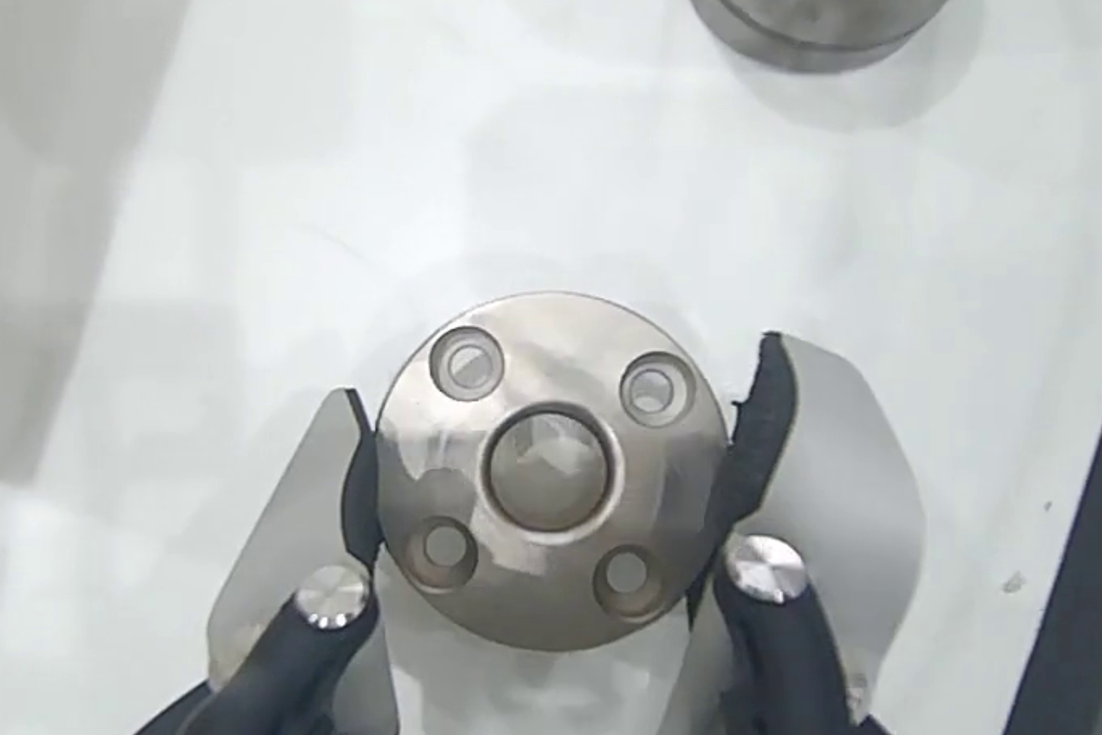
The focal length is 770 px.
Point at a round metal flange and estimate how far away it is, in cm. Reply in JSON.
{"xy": [553, 445], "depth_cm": 11.5}
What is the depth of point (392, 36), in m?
0.15
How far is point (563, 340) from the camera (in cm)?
11.6
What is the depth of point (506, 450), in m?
0.12
